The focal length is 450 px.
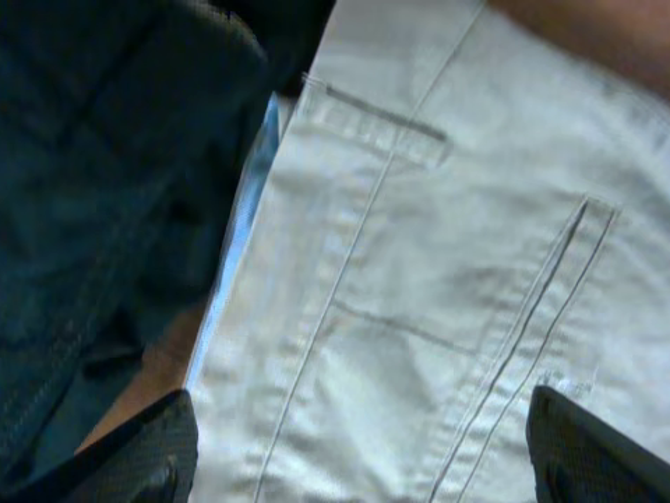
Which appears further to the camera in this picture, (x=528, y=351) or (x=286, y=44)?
(x=528, y=351)

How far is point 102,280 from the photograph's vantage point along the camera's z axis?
15.4cm

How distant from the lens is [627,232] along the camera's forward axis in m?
0.186

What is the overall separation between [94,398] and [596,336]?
0.206m

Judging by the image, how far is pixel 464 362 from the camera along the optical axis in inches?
7.74

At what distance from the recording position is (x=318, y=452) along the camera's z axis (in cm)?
20.2

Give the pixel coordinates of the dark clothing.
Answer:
(59, 168)

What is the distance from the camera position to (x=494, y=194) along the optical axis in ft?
0.607

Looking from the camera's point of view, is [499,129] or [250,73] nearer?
[250,73]

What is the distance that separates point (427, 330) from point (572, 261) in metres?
0.069

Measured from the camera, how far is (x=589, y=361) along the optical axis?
19.6cm

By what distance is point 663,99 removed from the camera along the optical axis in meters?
0.177

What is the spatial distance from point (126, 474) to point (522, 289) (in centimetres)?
16.6

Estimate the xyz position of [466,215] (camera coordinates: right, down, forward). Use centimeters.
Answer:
(5.5, -1.5, 18.6)

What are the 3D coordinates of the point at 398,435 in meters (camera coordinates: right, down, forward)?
(0.029, 0.083, 0.202)

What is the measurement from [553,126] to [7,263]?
0.199 metres

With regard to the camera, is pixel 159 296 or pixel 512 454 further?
pixel 512 454

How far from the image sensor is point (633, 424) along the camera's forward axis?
0.661ft
